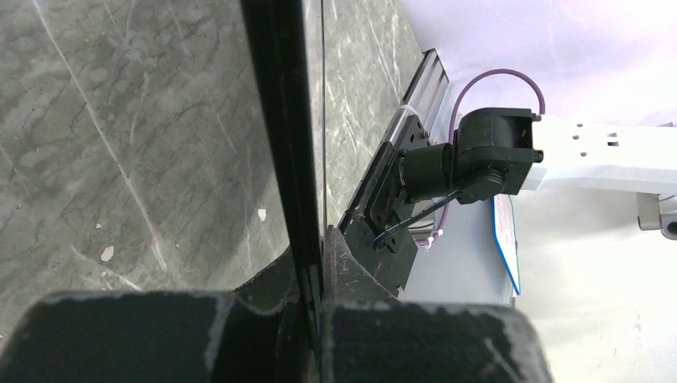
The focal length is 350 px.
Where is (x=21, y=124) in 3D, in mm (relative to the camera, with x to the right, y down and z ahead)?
(-149, -32, 161)

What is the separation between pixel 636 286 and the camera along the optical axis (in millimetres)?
1009

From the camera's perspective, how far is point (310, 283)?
0.08 m

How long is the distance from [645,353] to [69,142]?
62.87 inches

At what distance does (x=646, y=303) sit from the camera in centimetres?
103.4

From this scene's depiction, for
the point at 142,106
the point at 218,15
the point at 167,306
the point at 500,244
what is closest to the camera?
the point at 167,306

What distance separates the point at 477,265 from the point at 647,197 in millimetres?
355

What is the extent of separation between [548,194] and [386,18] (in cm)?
69.8

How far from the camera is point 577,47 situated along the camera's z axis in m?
0.52

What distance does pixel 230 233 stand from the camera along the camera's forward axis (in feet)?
0.79

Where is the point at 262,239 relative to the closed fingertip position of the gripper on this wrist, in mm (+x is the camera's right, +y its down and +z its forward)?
(-51, 18, 112)

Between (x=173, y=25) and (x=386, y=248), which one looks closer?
(x=173, y=25)

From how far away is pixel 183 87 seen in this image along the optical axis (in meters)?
0.23

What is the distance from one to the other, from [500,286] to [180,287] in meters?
0.70

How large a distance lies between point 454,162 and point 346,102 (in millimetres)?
132

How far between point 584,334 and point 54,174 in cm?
153.7

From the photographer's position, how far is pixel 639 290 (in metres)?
1.01

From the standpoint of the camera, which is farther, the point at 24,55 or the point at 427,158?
the point at 427,158

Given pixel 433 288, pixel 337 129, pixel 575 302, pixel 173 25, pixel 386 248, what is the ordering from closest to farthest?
1. pixel 173 25
2. pixel 337 129
3. pixel 386 248
4. pixel 433 288
5. pixel 575 302

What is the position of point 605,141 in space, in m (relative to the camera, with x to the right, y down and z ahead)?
(0.247, -0.048, 0.315)

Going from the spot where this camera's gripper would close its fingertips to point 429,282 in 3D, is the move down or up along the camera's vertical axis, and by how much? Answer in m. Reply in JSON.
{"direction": "down", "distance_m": 0.102}

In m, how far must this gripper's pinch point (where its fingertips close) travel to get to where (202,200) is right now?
0.12

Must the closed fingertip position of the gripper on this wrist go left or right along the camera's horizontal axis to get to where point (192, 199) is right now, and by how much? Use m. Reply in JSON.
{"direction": "left", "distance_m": 0.088}

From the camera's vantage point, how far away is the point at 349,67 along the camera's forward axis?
1.268 feet

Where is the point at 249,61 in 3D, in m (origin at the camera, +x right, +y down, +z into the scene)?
(-0.070, -0.105, 0.274)

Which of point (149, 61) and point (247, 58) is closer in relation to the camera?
point (149, 61)

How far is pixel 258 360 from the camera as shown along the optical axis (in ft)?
0.16
